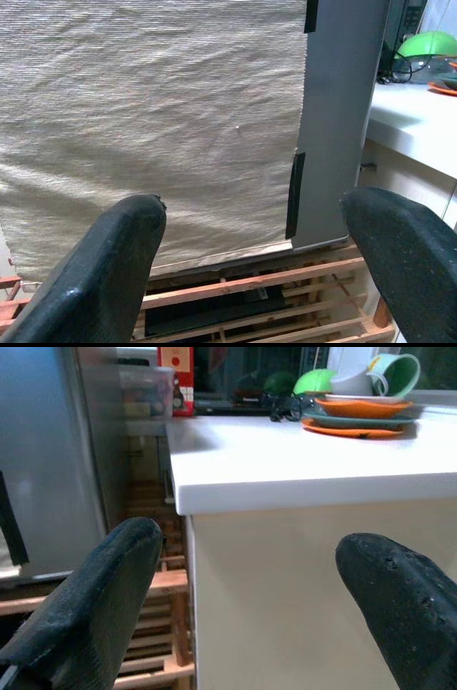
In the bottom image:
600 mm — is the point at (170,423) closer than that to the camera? No
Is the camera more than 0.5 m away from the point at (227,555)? No
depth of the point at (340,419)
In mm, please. 593 mm
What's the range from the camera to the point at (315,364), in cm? 107.6 cm
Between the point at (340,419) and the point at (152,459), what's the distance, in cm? 46.8 cm
